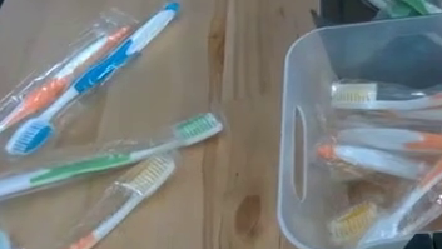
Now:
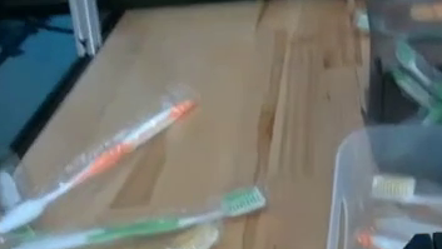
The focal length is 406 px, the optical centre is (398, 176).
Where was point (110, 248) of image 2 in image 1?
[60, 188]
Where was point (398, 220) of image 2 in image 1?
[362, 129]
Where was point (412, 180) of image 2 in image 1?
[373, 85]
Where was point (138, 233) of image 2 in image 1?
[87, 170]
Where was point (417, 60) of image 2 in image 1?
out of view
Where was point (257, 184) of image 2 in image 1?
[211, 110]
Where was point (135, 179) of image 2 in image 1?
[78, 116]
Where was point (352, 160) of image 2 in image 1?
[304, 66]
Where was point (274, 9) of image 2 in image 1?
out of view
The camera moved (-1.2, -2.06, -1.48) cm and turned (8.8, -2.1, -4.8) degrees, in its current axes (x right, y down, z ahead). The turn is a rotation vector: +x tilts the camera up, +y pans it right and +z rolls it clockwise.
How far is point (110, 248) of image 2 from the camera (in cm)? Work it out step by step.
In image 1: (60, 188)
Lens distortion: too large to triangulate
Estimated depth: about 29.5 cm
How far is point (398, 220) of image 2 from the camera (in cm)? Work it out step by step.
In image 1: (362, 129)
Lens distortion: small
Without the rotation = (362, 129) rotated by (-8.8, 2.1, 4.8) degrees = (379, 189)
Shift in y = 189 - 220 = -31 px
Pixels from centre = 189 - 176 = 13 px
Depth = (focal length * move down - pixels from centre * move ahead) / shift = (406 * (-2.06) - 13 * (-1.48)) / (-31) = (-836.36 - (-19.24)) / (-31) = -817.12 / (-31) = 26.4 cm
